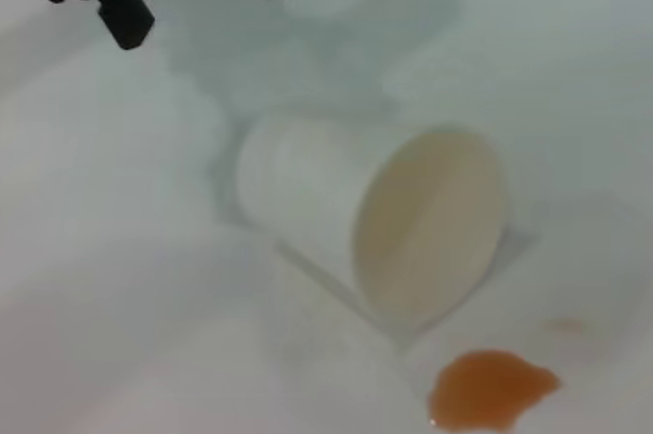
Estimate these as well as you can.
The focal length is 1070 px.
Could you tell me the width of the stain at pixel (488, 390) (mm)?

41 mm

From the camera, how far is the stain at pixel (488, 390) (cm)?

37.1 cm

